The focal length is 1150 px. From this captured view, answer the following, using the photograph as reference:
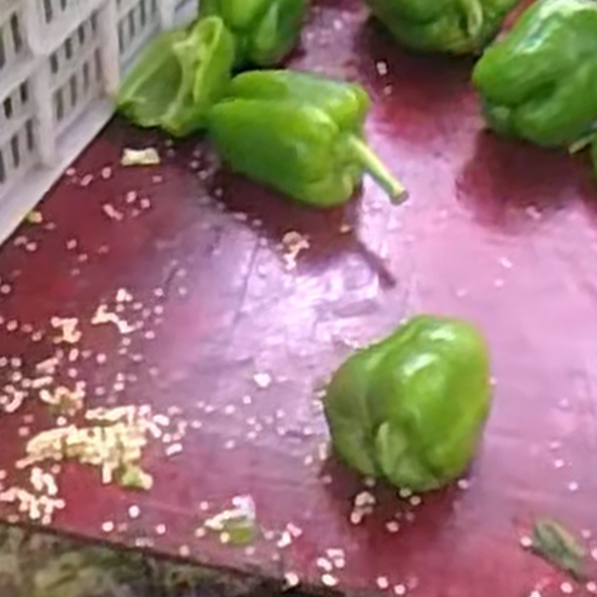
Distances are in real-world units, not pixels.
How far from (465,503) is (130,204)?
285mm

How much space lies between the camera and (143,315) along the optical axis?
657 millimetres

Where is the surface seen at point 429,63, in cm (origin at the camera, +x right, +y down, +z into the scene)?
(9.5, -17.0, 82.0)

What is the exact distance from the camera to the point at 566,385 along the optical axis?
0.62 m

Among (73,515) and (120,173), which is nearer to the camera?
(73,515)

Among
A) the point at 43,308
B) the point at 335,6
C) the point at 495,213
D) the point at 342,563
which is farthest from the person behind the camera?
the point at 335,6

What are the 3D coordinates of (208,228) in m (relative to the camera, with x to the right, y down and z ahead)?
(-0.056, -0.043, 0.711)

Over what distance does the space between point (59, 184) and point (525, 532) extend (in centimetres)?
35.5

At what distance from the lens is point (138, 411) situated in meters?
0.61

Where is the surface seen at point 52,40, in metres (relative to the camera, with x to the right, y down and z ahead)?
(-0.147, -0.154, 0.672)

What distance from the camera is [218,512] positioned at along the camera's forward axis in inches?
22.43

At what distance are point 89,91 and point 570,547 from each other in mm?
419

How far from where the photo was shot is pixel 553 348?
0.64 m

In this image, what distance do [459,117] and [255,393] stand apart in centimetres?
27.5

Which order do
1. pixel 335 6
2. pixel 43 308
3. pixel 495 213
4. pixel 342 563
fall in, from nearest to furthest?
pixel 342 563 → pixel 43 308 → pixel 495 213 → pixel 335 6

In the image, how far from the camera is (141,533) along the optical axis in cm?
56.4

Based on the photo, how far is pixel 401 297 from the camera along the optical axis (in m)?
0.68

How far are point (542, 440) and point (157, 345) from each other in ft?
0.70

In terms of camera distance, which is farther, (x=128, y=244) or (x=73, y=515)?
(x=128, y=244)

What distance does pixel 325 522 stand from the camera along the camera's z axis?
0.57 m

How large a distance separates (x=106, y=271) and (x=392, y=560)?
0.24 metres

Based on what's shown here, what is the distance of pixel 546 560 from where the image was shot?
1.839ft

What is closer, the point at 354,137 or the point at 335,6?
the point at 354,137
